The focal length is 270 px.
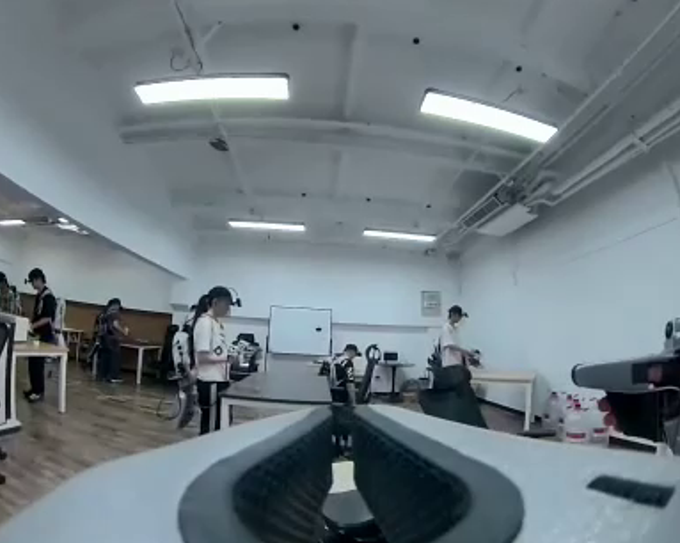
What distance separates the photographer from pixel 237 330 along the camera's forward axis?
16.289 feet

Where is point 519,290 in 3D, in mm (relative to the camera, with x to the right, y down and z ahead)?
(2862, 294, 3816)

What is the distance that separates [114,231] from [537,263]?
5.958m

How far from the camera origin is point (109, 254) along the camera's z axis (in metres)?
4.823

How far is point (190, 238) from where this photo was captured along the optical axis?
5.063 m

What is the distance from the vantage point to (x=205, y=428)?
1720mm

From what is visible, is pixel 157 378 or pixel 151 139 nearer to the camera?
pixel 151 139

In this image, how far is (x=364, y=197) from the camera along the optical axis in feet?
14.466

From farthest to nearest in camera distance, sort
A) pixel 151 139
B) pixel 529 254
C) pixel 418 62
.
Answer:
pixel 529 254
pixel 151 139
pixel 418 62

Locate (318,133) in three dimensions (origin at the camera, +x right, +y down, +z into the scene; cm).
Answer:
(-25.4, -164.1, 298.9)

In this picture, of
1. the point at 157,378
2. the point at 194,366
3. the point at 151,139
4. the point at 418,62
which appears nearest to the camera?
the point at 194,366

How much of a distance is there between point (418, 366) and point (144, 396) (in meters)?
4.953

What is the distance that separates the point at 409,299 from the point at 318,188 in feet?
9.460

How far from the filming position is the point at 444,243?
523.1 centimetres

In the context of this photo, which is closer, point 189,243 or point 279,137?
point 279,137

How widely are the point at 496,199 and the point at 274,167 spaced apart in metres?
3.142

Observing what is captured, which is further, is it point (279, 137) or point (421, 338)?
point (421, 338)

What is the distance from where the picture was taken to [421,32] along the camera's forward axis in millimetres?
1833

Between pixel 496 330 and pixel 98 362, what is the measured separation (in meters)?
7.373

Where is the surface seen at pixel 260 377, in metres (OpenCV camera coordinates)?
(-0.796, 1.053, 2.509)

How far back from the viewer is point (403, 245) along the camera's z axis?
216.95 inches

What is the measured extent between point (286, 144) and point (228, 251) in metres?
2.983

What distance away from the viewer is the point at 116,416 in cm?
244.4
